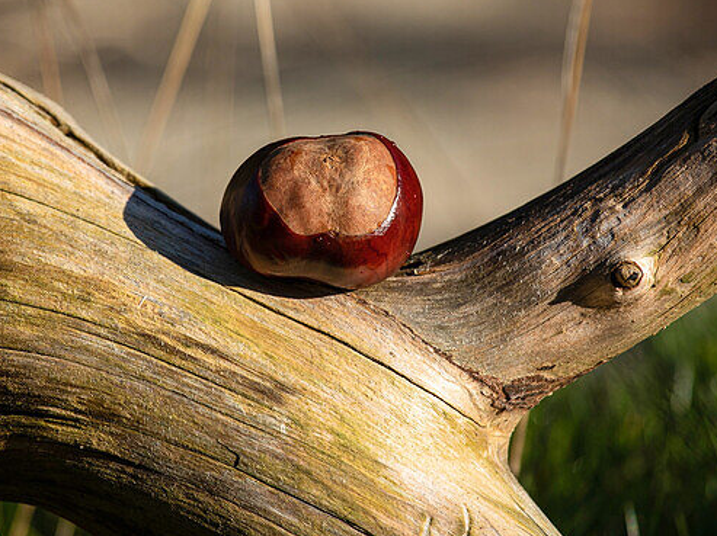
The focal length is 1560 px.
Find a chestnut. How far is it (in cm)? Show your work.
Location: (325, 209)
Opposite edges: (218, 215), (422, 205)
Size in pixels = sqrt((422 - 218)^2 + (215 - 205)^2) = 204 px
Real size ≈ 3.2 cm
Depth = focal length * real size / size in pixels = 1560 * 3.2 / 204 = 24.5 cm
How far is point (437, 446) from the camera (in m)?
0.247
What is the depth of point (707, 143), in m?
0.249
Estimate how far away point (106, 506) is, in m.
0.251
